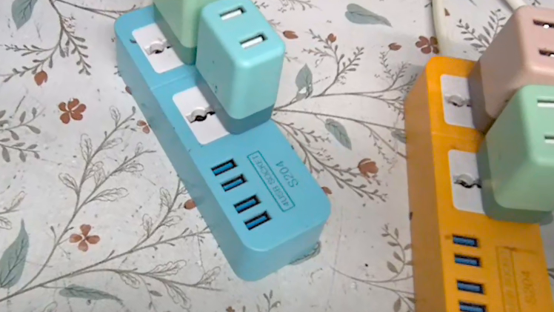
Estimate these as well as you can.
[request] Moving your eyes upward from the bottom of the picture, which do you hit first: the teal plug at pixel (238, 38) or the blue power strip?
[reply] the blue power strip
[request] When a scanner sweeps this picture from top to bottom, does it reach the teal plug later than the blue power strip?
[reply] no
